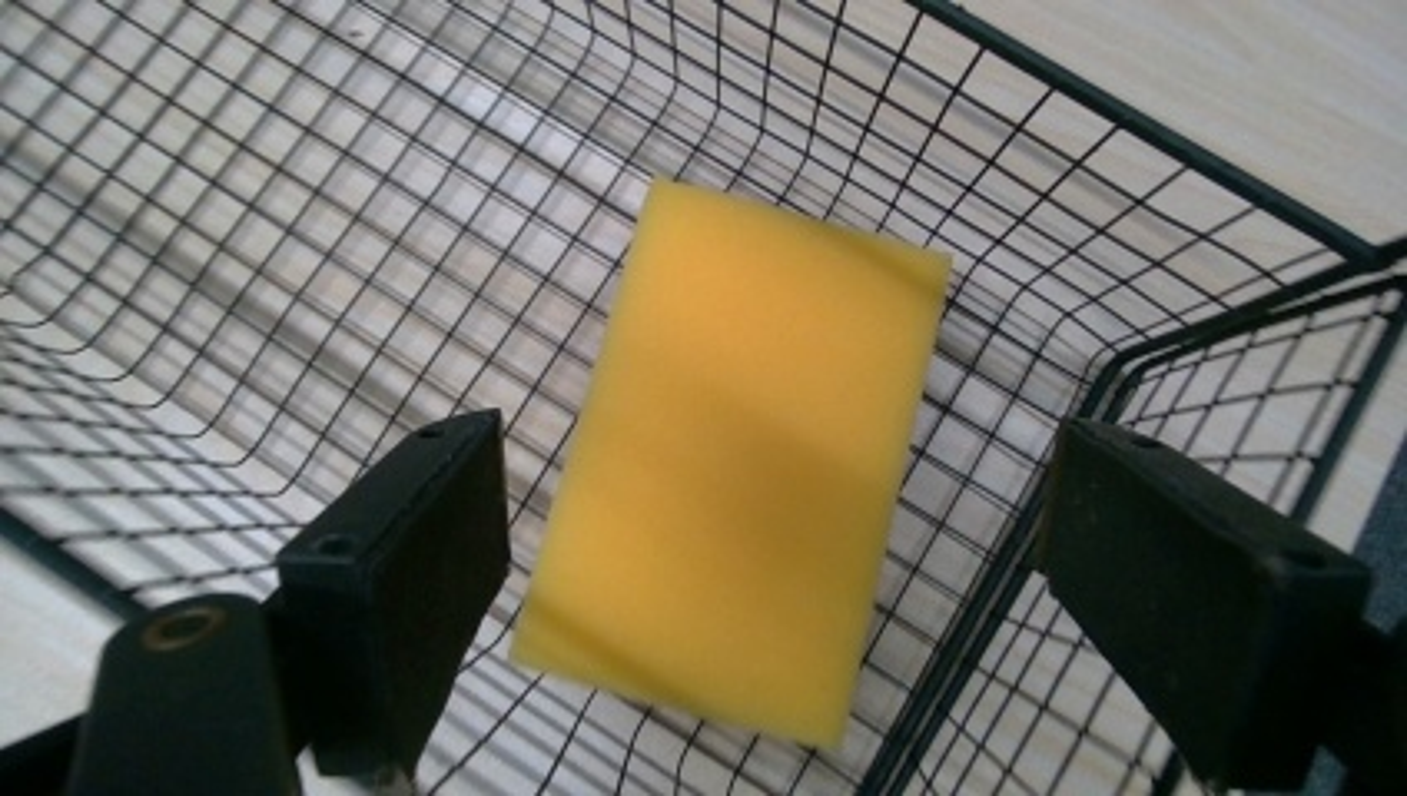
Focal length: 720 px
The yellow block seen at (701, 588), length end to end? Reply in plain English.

Measured end to end, the yellow block seen at (701, 588) is approximately 10.3cm.

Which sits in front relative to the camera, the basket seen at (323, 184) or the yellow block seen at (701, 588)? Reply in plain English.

Depth-wise, of the basket seen at (323, 184) and the yellow block seen at (701, 588), the nearer is the yellow block.

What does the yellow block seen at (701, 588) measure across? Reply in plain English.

The physical width of the yellow block seen at (701, 588) comes out to 6.6cm.

